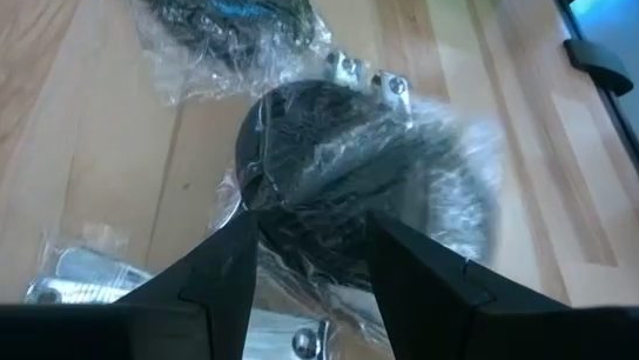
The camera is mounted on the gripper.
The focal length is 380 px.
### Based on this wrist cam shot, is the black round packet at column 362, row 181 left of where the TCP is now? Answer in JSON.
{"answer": false}

